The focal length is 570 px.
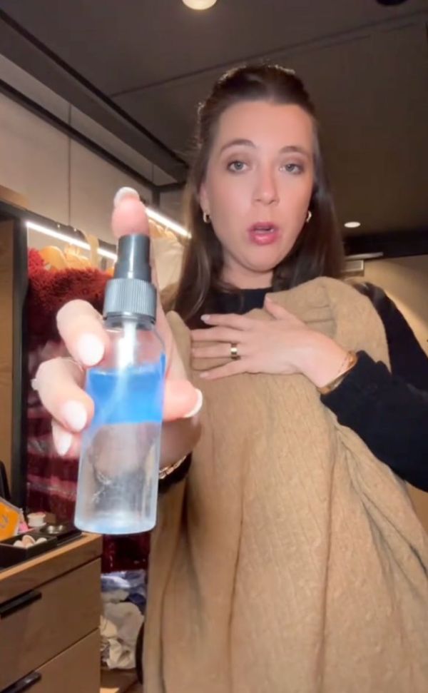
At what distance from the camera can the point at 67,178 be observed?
5.26 feet

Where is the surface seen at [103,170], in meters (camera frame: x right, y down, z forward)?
(-0.34, -0.55, 1.77)

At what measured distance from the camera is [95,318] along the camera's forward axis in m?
0.32

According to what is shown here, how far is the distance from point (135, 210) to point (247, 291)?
401 millimetres

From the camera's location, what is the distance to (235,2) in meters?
1.19

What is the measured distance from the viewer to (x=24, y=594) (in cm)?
101

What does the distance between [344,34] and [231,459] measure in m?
1.14

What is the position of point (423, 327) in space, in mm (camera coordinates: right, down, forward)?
(1211, -107, 3311)

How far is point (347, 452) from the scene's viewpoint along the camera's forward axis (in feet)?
1.94

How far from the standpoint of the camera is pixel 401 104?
1.66 metres

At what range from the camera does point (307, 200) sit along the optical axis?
2.27ft

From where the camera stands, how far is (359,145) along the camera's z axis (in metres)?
1.94

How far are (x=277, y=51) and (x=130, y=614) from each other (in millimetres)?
1453

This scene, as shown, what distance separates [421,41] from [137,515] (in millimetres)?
1454

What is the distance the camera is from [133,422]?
0.30 metres

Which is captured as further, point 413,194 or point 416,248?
point 416,248

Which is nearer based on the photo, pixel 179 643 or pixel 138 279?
pixel 138 279

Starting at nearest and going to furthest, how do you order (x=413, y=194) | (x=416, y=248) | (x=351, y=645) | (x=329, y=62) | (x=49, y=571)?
(x=351, y=645)
(x=49, y=571)
(x=329, y=62)
(x=413, y=194)
(x=416, y=248)

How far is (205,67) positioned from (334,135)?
22.8 inches

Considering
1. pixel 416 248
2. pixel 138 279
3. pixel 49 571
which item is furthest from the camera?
pixel 416 248

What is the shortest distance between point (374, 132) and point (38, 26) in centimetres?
108

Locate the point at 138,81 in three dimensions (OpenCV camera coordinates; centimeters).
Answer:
(-20, -70, 150)

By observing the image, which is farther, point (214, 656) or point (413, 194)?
point (413, 194)
